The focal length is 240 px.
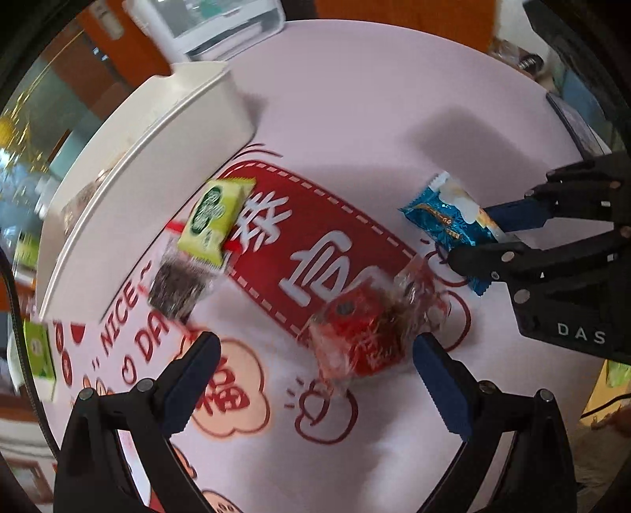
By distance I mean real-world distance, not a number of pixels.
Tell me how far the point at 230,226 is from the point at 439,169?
172mm

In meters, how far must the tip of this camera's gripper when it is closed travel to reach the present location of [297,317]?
0.025

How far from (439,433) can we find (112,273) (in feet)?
0.998

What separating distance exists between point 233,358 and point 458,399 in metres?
0.140

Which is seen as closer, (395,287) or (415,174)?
(395,287)

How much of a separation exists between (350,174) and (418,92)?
0.493 feet

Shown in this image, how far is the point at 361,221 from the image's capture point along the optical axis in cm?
16.4

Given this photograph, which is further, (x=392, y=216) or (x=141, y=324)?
(x=141, y=324)

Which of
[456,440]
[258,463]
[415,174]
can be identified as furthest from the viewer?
[415,174]

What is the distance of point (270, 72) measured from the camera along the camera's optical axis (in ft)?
0.887

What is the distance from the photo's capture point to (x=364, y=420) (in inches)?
4.89

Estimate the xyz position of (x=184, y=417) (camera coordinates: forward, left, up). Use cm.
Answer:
(6.8, 4.8, -5.6)

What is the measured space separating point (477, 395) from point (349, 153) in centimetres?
18.8

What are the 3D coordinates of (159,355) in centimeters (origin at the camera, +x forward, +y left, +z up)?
(16.7, 13.2, -7.5)

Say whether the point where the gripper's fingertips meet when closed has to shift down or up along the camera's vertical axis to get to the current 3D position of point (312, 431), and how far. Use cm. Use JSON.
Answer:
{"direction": "down", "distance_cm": 6.8}

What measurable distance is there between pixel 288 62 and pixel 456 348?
412 millimetres

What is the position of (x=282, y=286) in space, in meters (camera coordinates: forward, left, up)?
(0.162, 0.021, -0.013)

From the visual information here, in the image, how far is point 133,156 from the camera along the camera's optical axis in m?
0.131

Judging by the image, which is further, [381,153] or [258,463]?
[381,153]

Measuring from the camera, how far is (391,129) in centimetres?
18.6

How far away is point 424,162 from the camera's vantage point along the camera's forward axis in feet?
0.552

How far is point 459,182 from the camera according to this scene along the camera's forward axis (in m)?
0.157

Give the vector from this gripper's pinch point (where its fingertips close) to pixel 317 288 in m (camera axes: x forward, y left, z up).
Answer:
(0.026, -0.003, 0.021)

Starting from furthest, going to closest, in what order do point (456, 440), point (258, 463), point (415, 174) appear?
point (415, 174) → point (258, 463) → point (456, 440)

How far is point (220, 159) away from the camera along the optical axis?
0.203 m

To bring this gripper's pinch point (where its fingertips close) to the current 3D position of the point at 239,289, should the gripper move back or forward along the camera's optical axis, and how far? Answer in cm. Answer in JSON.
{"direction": "forward", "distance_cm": 3.8}

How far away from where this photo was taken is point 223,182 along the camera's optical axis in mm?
182
